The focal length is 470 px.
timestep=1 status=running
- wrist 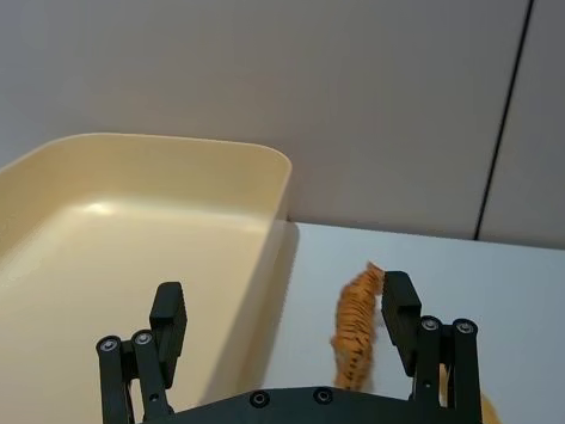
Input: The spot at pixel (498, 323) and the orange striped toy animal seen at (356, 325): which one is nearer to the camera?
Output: The orange striped toy animal seen at (356, 325) is nearer.
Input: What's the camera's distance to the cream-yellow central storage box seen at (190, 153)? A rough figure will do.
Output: 0.46 m.
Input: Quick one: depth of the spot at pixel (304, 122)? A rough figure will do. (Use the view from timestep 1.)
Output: 0.44 m or so.
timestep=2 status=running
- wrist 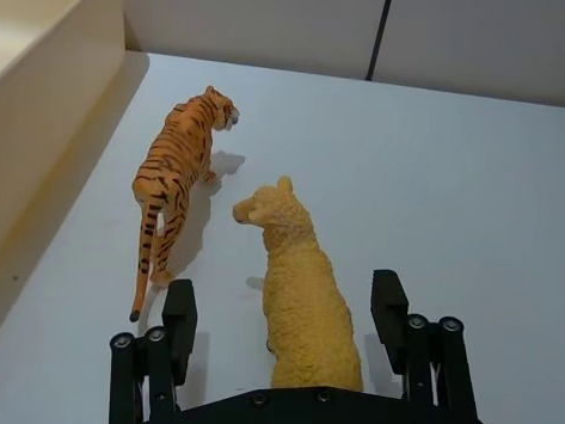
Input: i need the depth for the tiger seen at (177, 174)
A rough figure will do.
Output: Roughly 0.20 m from the viewpoint.
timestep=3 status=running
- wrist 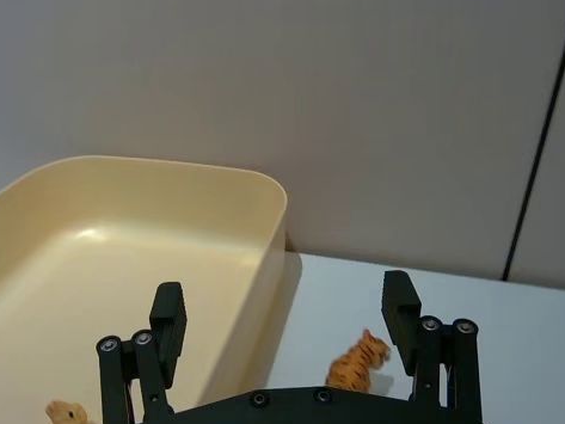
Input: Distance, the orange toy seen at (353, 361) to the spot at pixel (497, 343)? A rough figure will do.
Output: Best guess: 0.14 m.
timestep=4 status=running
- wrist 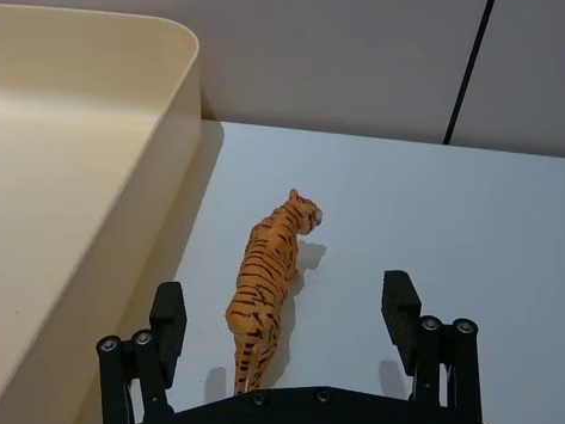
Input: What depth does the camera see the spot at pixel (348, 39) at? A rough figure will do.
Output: The spot at pixel (348, 39) sits about 0.33 m away.
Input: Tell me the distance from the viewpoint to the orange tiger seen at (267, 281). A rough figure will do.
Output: About 0.21 m from the camera.
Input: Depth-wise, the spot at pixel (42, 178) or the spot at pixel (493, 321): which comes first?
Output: The spot at pixel (493, 321) is closest.
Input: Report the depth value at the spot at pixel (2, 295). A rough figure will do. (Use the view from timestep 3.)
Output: Around 0.40 m.
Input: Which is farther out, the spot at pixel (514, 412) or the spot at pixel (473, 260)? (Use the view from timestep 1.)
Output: It's the spot at pixel (473, 260).
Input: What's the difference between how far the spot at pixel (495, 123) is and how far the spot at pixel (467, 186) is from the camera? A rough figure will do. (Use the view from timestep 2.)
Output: About 0.06 m.
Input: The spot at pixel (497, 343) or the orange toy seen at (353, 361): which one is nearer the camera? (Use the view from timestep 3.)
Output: The orange toy seen at (353, 361) is closest.
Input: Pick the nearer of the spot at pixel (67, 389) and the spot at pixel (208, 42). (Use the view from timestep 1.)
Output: The spot at pixel (67, 389) is the nearer one.
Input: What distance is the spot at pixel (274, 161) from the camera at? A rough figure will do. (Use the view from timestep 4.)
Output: It's 0.35 m away.
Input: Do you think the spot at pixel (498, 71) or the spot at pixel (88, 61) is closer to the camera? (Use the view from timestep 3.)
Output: The spot at pixel (498, 71) is nearer the lens.
